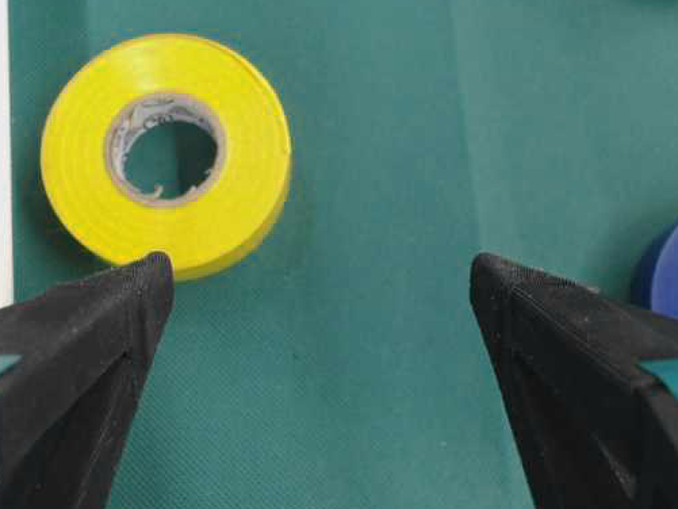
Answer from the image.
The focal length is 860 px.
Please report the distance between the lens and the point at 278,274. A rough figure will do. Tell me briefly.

Roughly 0.26m.

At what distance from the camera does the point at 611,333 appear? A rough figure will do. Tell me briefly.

Close to 0.12m.

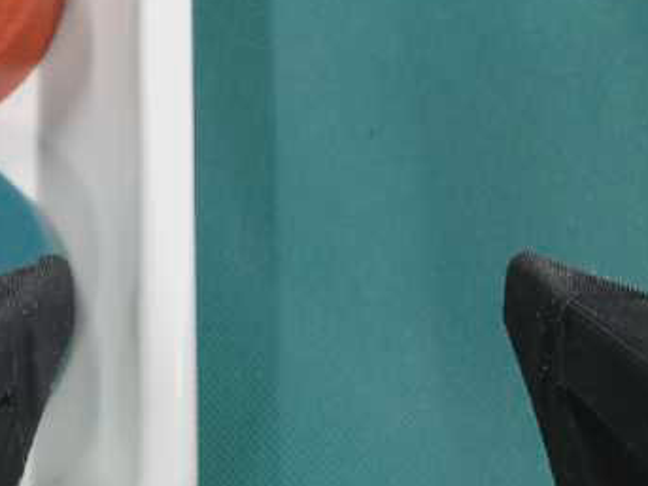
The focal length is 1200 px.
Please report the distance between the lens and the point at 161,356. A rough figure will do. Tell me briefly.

Roughly 0.22m.

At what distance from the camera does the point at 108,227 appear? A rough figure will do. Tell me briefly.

Close to 0.26m.

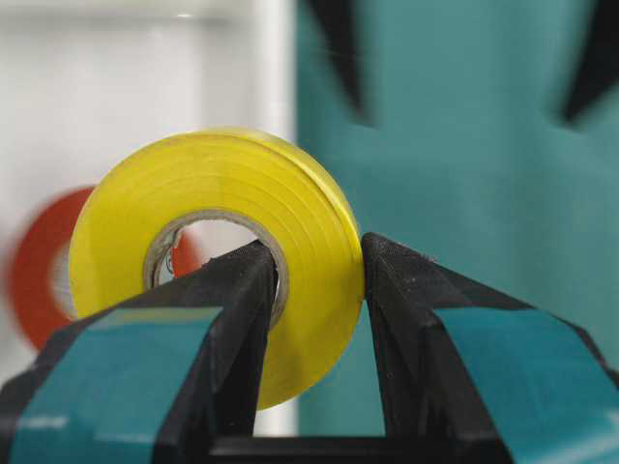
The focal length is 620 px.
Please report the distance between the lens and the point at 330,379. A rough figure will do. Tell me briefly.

Roughly 0.25m.

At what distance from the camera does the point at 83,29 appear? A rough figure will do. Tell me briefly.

Close to 0.27m.

